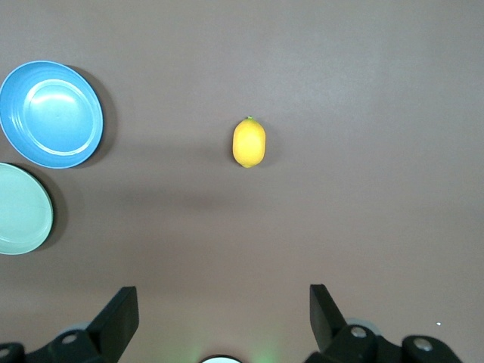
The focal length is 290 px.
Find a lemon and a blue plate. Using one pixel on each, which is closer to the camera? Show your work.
Lemon: at (249, 134), depth: about 50.8 cm
Blue plate: at (51, 113), depth: about 55.9 cm
Compare the depths: 50.8 < 55.9
Answer: lemon
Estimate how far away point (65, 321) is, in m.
0.676
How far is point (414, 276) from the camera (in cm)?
61.7
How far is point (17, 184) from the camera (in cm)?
59.3
